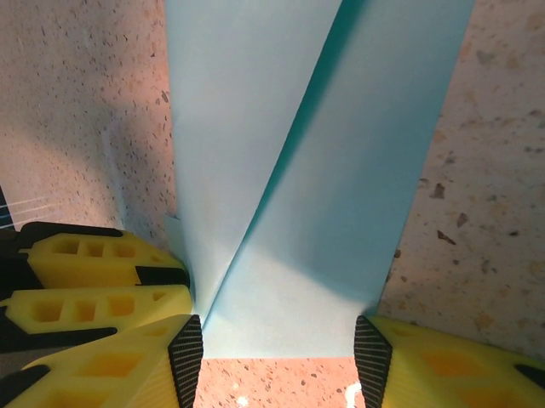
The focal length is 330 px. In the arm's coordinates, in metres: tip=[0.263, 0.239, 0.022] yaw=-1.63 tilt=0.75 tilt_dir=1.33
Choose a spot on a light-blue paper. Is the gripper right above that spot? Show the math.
Light-blue paper: pixel (286, 235)
Going straight down, the gripper lands at: (313, 305)
Error right in the image: about -0.010 m
Error up in the image: about 0.020 m
Image right, in the arm's axes = (cos(yaw), sin(yaw)) = (cos(-1.63), sin(-1.63)) = (-0.059, -0.998)
Image up, in the arm's axes = (-sin(yaw), cos(yaw)) = (0.998, -0.059)
Move = error right * image right + error up * image up = -0.010 * (-0.059, -0.998) + 0.020 * (0.998, -0.059) = (0.021, 0.009) m
Target = tip + move = (0.263, 0.239) + (0.021, 0.009) = (0.284, 0.248) m
Length of the move = sqrt(0.021^2 + 0.009^2) = 0.023 m
Lined up (within 0.02 m)? 0.023 >= 0.02, so no
